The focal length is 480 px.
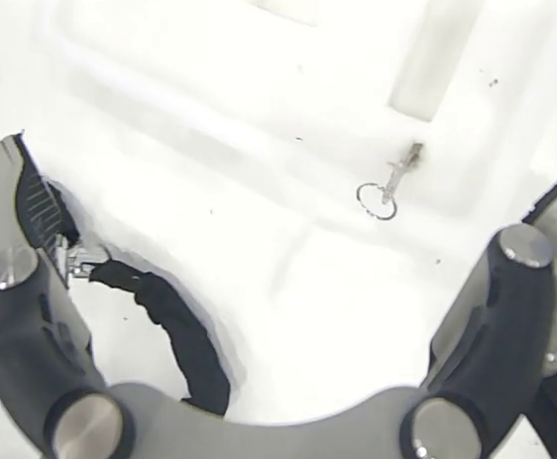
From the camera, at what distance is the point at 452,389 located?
0.07 metres

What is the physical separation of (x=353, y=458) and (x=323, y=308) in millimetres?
243

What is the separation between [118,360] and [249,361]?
10.8cm

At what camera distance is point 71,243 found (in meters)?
0.35

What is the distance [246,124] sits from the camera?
0.839 ft

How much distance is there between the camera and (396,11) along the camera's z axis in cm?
21.0

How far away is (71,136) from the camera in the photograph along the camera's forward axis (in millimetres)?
346

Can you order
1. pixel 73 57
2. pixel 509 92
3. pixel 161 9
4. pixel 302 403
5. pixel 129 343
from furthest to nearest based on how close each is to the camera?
1. pixel 129 343
2. pixel 302 403
3. pixel 73 57
4. pixel 161 9
5. pixel 509 92

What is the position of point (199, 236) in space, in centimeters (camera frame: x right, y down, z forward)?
(-5.4, 0.4, 32.5)

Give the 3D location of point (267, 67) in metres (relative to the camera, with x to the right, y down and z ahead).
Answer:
(-0.008, -0.085, 0.244)

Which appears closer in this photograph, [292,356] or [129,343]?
[292,356]

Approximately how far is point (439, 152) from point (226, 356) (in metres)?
0.20

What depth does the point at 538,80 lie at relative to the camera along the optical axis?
22.1 cm

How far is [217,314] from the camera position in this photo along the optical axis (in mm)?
336

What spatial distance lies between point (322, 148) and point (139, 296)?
16.6 centimetres

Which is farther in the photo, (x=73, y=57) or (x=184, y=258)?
(x=184, y=258)

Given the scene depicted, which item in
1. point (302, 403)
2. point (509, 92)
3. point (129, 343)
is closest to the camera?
point (509, 92)

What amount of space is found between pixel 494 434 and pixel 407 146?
0.570 ft

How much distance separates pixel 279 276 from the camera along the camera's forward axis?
31.0 centimetres

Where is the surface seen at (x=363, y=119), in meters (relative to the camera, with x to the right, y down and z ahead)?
(0.041, -0.053, 0.232)

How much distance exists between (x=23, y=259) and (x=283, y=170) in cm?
17.6

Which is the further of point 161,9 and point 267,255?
point 267,255

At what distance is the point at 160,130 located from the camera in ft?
1.03
